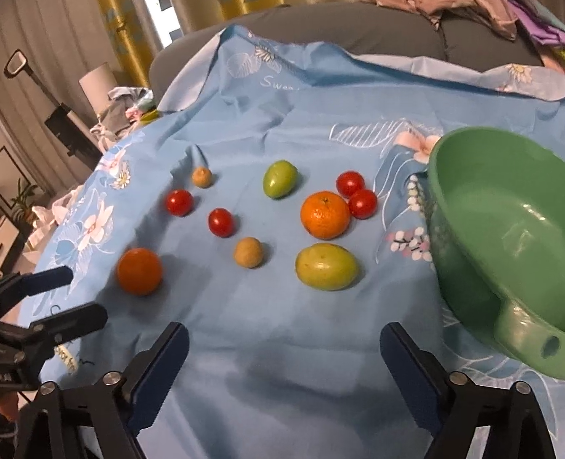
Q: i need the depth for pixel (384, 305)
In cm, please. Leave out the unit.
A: 15.8
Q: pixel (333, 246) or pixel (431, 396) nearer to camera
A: pixel (431, 396)
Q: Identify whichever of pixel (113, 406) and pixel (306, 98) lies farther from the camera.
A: pixel (306, 98)
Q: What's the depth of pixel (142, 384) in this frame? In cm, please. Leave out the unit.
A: 6.2
